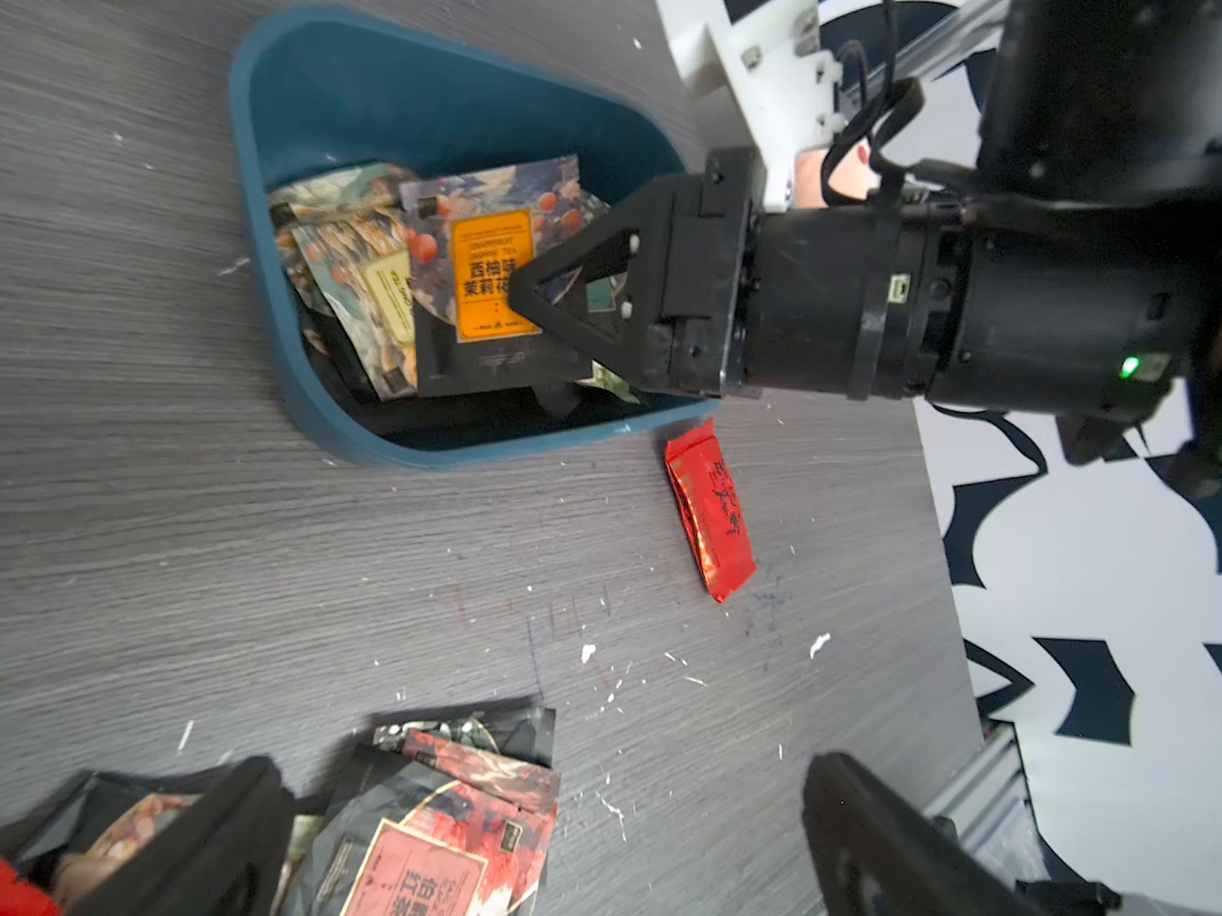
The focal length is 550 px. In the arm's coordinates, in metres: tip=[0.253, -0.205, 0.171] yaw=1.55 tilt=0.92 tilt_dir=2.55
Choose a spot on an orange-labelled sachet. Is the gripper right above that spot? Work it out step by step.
Orange-labelled sachet: pixel (491, 275)
Spot straight below the gripper: (299, 707)
Offset right in the picture ≈ 0.045 m
Offset up in the picture ≈ 0.163 m
Picture right, in the arm's axes = (cos(yaw), sin(yaw)) = (cos(1.55), sin(1.55)) = (0.021, 1.000)
Picture up, in the arm's axes = (-sin(yaw), cos(yaw)) = (-1.000, 0.021)
Move = offset right × picture right + offset up × picture up = 0.045 × (0.021, 1.000) + 0.163 × (-1.000, 0.021) = (-0.162, 0.048) m
New position = tip + move = (0.253, -0.205) + (-0.162, 0.048) = (0.091, -0.157) m
Distance to move = √((-0.162)² + 0.048²) = 0.169 m
Lined up (within 0.02 m)? 0.169 ≥ 0.02, so no
